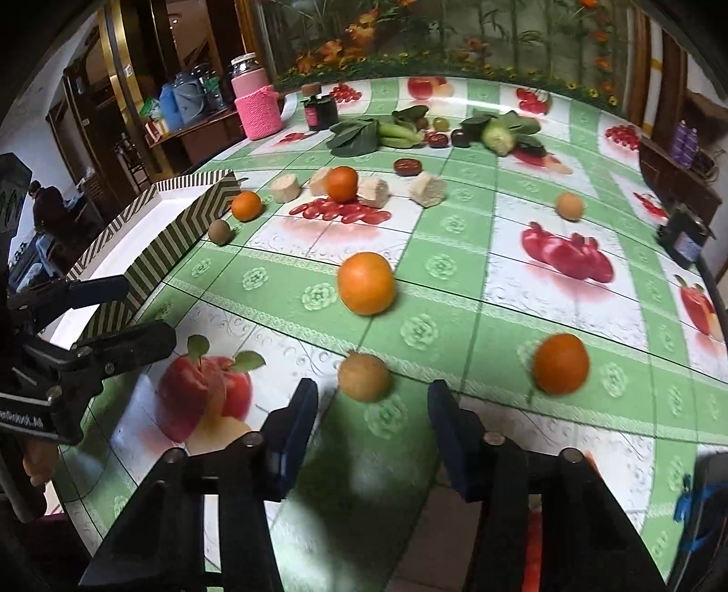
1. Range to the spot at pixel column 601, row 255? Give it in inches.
6.8 in.
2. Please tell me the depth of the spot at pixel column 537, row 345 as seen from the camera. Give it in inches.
5.5 in.
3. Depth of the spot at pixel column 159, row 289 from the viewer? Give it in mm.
203 mm.
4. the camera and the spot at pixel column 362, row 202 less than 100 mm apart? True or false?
False.
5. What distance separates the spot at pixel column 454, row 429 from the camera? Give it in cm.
8.2 cm.
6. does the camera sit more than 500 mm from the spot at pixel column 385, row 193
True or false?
False.
